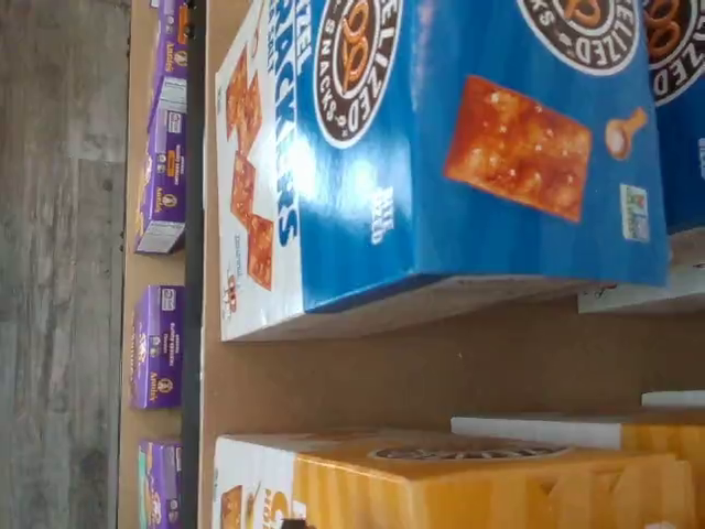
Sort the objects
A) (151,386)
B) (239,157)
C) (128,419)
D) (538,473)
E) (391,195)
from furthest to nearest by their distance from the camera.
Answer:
(128,419)
(151,386)
(239,157)
(391,195)
(538,473)

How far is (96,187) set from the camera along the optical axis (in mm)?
1016

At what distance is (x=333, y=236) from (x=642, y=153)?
83mm

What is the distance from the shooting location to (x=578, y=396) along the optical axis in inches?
16.22

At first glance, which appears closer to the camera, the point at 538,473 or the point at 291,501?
the point at 538,473

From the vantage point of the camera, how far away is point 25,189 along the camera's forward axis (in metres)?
0.977

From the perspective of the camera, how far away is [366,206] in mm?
169

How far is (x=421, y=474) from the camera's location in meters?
0.137

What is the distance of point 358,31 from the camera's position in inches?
7.18

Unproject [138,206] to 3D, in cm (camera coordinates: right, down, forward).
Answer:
(-30.4, -9.5, 90.7)

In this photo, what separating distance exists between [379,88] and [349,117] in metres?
0.019

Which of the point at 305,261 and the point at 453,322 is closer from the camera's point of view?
the point at 305,261

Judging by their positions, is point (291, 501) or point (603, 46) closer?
point (603, 46)

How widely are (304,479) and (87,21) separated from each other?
1.063 meters

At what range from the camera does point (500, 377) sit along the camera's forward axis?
39.3 centimetres

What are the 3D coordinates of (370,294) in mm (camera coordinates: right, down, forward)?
(2, 5, 171)

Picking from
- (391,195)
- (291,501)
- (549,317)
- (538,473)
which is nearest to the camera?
(538,473)

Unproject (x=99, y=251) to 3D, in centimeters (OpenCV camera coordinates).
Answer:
(-39.3, -3.7, 100.2)

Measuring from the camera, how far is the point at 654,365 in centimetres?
43.9

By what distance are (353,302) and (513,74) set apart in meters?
0.074

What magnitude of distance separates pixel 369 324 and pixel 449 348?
119mm

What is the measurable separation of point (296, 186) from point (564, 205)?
0.097 m

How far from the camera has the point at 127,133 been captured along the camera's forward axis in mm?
1031
